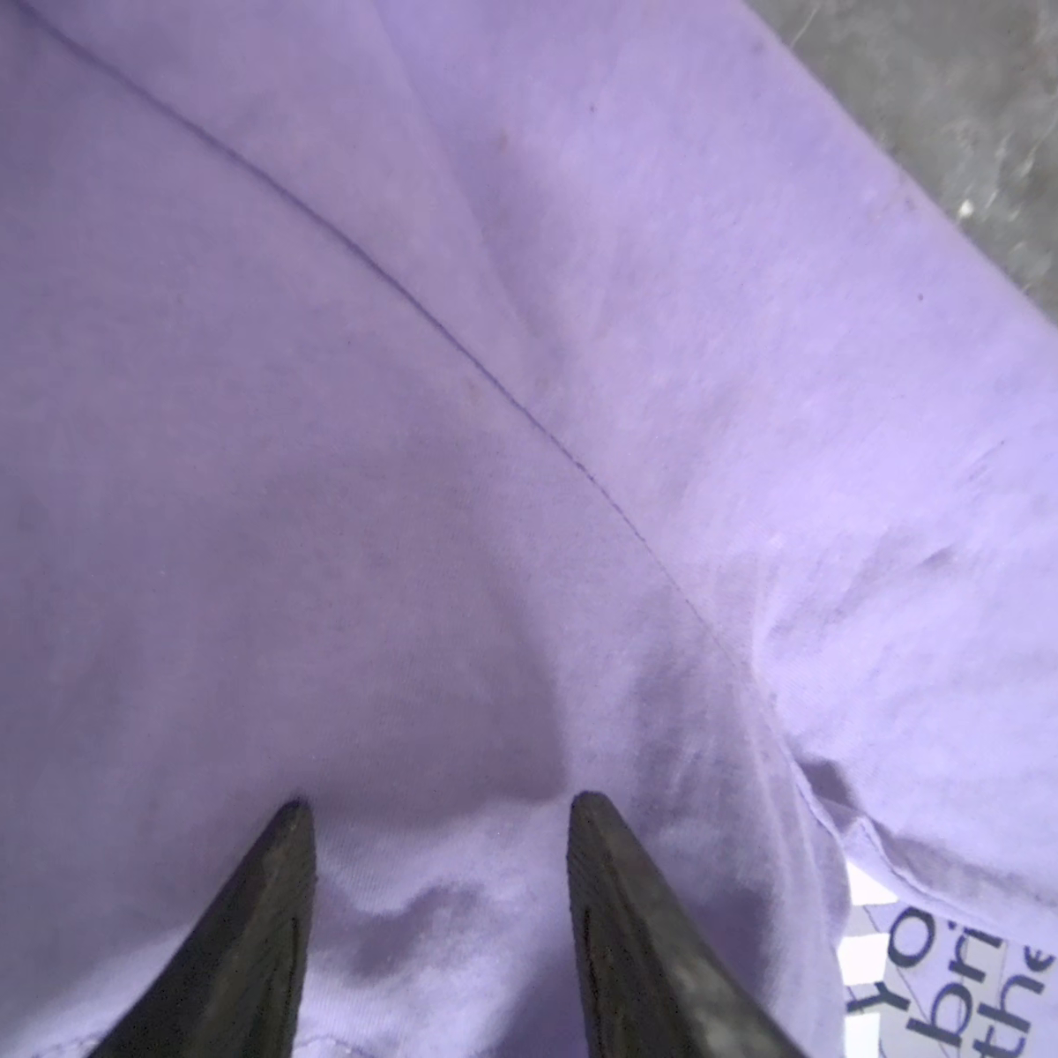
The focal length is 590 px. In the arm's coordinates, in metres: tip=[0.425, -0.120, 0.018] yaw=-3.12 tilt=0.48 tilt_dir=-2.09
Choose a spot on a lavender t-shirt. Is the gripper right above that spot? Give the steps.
Lavender t-shirt: at (239, 459)
Going straight down, the gripper lands at: (428, 826)
Error right in the image: about -0.029 m
Error up in the image: about 0.058 m
Image right, in the arm's axes = (cos(yaw), sin(yaw)) = (cos(-3.12), sin(-3.12)) = (-1.000, -0.022)
Image up, in the arm's axes = (-sin(yaw), cos(yaw)) = (0.022, -1.000)
Move = error right * image right + error up * image up = -0.029 * (-1.000, -0.022) + 0.058 * (0.022, -1.000) = (0.030, -0.057) m
Goal = tip + move = (0.425, -0.120) + (0.030, -0.057) = (0.455, -0.177) m
Length of the move = sqrt(0.030^2 + (-0.057)^2) = 0.064 m
Lined up (within 0.02 m)? 0.064 >= 0.02, so no
